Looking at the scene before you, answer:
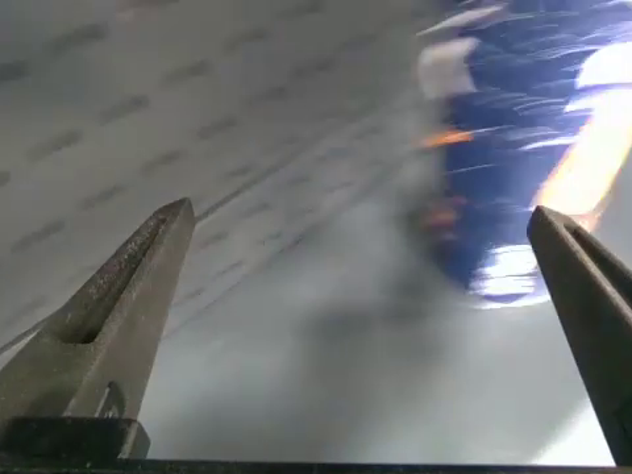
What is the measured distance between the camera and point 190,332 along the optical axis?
8.31 inches

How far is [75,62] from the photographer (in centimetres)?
12.7

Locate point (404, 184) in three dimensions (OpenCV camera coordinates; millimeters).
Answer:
(52, -30, 251)

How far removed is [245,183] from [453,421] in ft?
0.434

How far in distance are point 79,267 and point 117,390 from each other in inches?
3.95

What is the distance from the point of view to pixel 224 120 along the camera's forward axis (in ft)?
0.550

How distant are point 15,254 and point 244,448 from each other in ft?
0.370

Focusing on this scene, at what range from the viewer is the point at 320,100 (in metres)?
0.190

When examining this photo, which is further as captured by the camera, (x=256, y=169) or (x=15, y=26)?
(x=256, y=169)

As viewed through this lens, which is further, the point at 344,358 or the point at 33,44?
the point at 344,358

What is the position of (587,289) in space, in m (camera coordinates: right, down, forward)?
(0.062, 0.012, 0.096)

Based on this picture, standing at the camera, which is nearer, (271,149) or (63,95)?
(63,95)

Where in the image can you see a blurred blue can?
(524,158)

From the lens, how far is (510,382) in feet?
0.581

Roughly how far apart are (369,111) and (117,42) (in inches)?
4.61

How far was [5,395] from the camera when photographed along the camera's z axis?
6.9 centimetres

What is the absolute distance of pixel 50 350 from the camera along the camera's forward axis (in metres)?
0.077

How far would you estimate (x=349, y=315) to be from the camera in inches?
8.14
